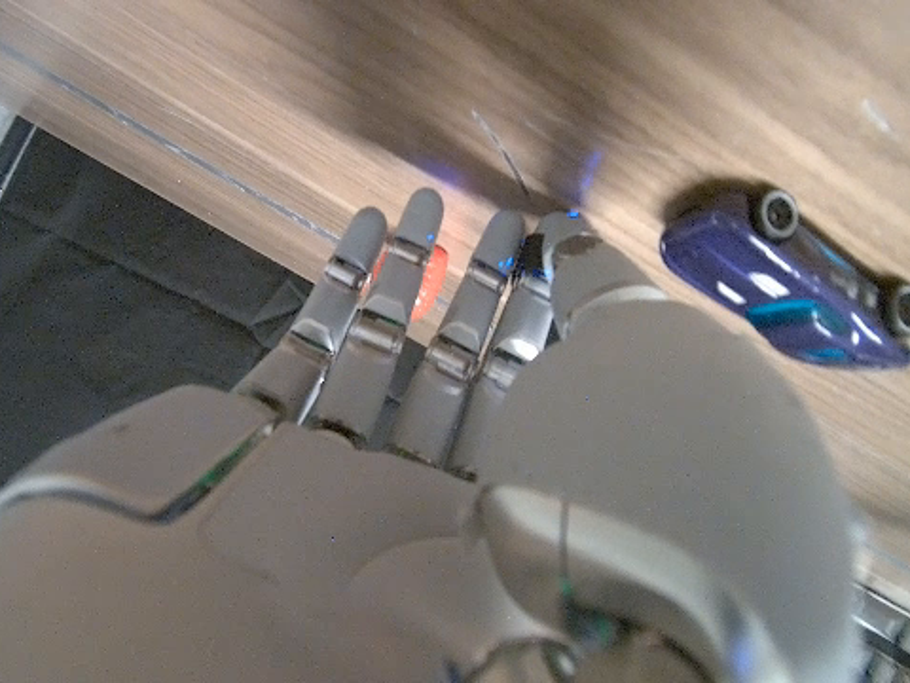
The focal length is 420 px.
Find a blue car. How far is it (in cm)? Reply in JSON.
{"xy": [837, 315], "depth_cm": 10.3}
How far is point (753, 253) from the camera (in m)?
0.099
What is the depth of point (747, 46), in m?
0.074
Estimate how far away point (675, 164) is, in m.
0.103
